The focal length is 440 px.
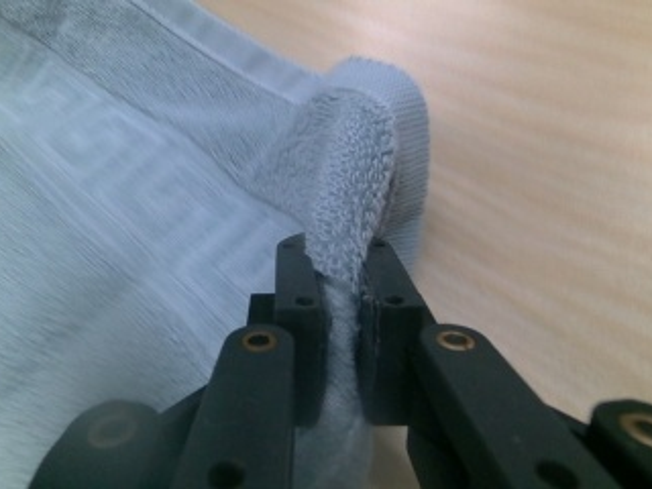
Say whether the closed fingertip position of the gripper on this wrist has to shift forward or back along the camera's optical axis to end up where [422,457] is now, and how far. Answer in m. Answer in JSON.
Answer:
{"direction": "back", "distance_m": 0.039}

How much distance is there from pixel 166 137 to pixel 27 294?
0.247 feet

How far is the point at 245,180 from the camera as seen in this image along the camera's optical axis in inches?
6.06

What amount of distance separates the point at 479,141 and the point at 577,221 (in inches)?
1.58

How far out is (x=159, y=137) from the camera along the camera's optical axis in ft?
0.555

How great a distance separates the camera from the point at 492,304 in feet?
0.408

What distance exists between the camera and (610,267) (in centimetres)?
12.7

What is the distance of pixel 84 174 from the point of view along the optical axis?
0.163 m

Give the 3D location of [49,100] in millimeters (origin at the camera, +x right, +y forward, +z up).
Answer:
(-121, 184, 63)

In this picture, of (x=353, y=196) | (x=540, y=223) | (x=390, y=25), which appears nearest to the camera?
(x=353, y=196)

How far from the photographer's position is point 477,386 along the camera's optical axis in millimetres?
61

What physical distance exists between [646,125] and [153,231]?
6.47 inches

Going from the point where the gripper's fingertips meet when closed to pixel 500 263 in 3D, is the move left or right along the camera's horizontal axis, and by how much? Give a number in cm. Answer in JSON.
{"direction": "right", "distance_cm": 5.0}

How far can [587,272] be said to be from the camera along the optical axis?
0.415 feet

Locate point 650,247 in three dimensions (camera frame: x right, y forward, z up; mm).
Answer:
(89, 129, -1)

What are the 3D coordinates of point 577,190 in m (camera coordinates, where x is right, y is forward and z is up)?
(0.076, 0.140, 0.016)

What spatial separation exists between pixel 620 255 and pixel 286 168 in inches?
3.86

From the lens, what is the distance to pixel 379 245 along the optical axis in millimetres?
102

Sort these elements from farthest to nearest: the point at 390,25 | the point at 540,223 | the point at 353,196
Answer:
the point at 390,25 → the point at 540,223 → the point at 353,196

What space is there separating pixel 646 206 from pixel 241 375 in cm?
13.1

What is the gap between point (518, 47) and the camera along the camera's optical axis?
0.176 meters

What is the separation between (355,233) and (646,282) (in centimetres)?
8.4

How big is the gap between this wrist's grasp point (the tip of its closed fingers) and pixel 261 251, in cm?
2.5

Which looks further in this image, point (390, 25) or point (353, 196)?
point (390, 25)

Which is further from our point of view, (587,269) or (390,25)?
(390,25)

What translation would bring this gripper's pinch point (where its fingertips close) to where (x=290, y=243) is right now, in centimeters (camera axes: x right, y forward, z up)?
(-0.9, -0.2, 0.7)

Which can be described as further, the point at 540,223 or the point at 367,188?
the point at 540,223
